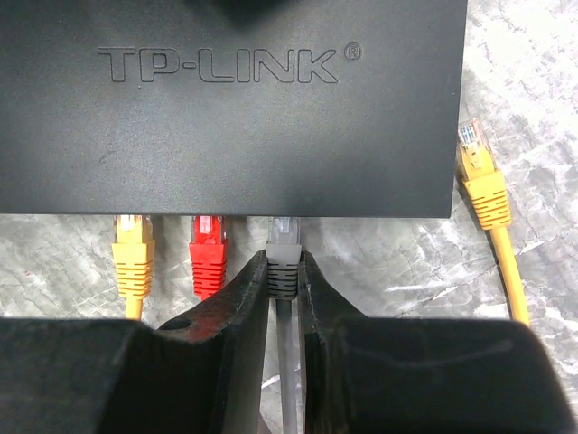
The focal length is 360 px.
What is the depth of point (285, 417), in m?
0.153
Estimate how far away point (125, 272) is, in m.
0.137
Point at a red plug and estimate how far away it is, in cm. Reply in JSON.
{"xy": [208, 248], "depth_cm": 13.5}
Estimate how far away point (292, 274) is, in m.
0.140
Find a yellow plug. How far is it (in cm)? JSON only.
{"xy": [133, 249], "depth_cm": 13.5}
